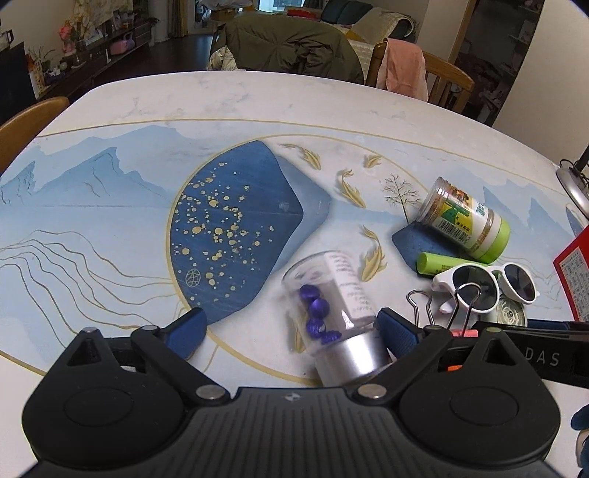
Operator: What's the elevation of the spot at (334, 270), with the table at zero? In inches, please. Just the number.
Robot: 1.6
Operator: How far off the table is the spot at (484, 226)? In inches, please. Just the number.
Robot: 1.5
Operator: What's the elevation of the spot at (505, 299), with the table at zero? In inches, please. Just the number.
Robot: 0.6
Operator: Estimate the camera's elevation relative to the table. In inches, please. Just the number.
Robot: 6.2
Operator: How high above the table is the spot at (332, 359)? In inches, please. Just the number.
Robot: 1.2
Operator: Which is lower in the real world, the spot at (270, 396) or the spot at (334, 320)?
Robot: spot at (334, 320)
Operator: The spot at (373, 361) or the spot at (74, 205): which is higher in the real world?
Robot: spot at (373, 361)
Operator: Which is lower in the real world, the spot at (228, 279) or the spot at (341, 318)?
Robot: spot at (228, 279)
